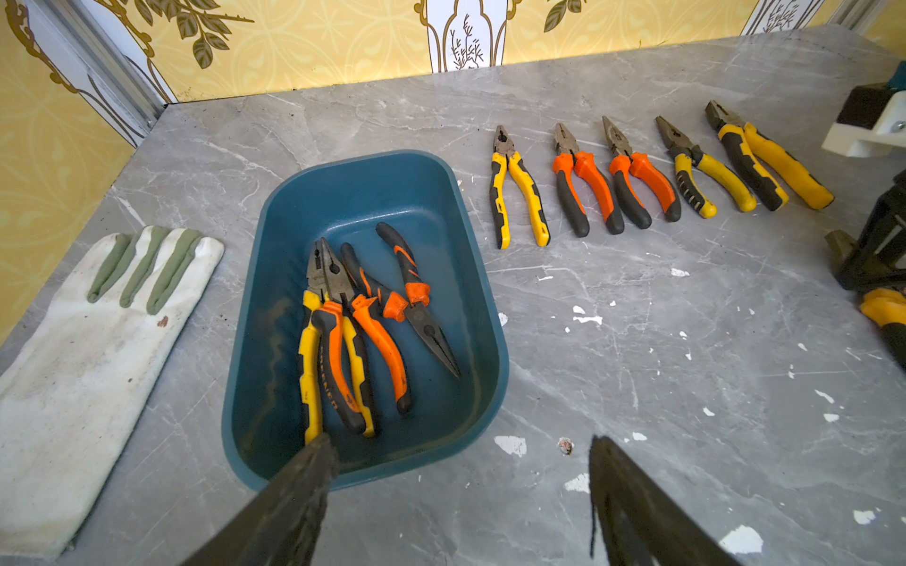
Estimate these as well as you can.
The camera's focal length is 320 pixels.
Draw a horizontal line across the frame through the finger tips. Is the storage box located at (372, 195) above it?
yes

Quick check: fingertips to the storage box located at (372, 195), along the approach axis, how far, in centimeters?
25

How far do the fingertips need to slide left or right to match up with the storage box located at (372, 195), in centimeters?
left 8

